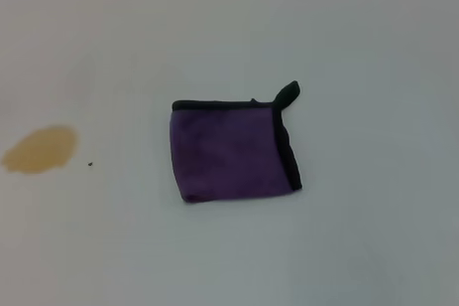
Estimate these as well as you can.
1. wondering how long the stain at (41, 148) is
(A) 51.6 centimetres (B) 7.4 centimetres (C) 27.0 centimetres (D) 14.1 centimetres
B
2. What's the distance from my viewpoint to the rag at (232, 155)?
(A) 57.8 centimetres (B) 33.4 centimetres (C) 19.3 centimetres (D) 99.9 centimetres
A
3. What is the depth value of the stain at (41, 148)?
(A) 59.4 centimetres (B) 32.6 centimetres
A
